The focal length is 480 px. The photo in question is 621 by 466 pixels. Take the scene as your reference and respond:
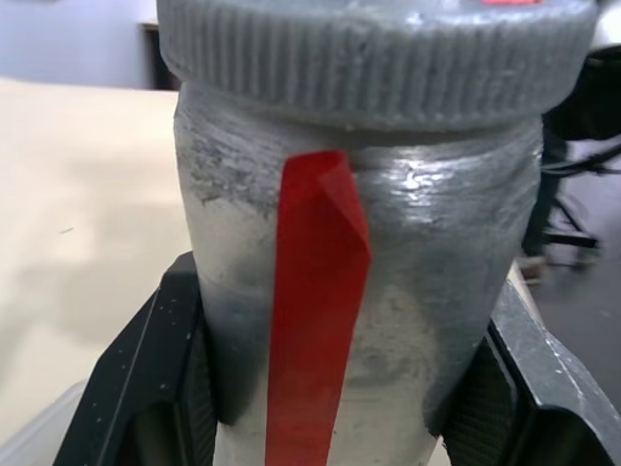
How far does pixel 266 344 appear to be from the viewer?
6.0cm

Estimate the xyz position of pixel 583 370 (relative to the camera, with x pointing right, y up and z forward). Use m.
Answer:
(0.035, -0.018, 0.063)

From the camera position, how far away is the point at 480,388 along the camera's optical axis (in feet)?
0.221

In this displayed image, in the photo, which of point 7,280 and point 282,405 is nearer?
point 282,405

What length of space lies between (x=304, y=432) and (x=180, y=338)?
0.071 feet

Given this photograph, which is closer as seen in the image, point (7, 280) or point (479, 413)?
point (479, 413)

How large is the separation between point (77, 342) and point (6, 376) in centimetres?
4.1

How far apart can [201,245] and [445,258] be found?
3.0 cm

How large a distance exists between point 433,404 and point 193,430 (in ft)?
0.109

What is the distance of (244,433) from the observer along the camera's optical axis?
0.073 metres

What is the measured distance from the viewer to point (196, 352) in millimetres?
65

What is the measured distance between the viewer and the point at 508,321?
6.9 cm

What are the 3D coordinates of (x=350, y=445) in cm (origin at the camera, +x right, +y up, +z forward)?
(0.6, -3.0, 6.8)

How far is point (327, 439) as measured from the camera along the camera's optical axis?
0.067 meters

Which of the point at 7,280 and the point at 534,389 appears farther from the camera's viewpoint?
the point at 7,280

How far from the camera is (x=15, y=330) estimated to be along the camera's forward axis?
0.293 metres

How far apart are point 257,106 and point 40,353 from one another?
288 mm

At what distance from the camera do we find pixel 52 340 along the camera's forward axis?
28.8 cm

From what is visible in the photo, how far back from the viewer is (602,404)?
2.33 inches

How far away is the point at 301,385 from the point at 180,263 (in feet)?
0.100

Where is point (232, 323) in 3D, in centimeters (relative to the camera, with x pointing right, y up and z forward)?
(-1.0, -1.2, 6.2)
